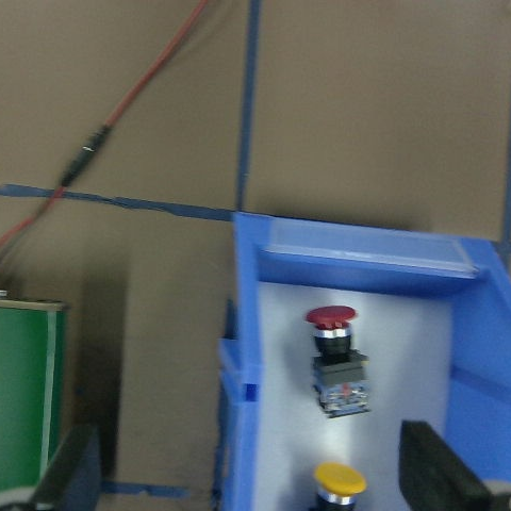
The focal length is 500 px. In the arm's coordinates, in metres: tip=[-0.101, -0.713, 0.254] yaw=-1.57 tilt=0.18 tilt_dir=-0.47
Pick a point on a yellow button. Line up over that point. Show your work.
Yellow button: pixel (339, 478)
Going straight down, the gripper lands at: (199, 340)
Gap right in the image ≈ 0.102 m
Gap up in the image ≈ -0.104 m
Image right, in the arm's axes = (cos(yaw), sin(yaw)) = (cos(-1.57), sin(-1.57)) = (0.001, -1.000)
Image up, in the arm's axes = (-sin(yaw), cos(yaw)) = (1.000, 0.001)
Move = gap right × image right + gap up × image up = 0.102 × (0.001, -1.000) + (-0.104) × (1.000, 0.001) = (-0.104, -0.102) m
Target = tip + move = (-0.101, -0.713) + (-0.104, -0.102) = (-0.205, -0.815) m
Length of the move = √((-0.104)² + (-0.102)²) = 0.146 m
Lined up before moving (within 0.02 m)? 0.146 ≥ 0.02, so no
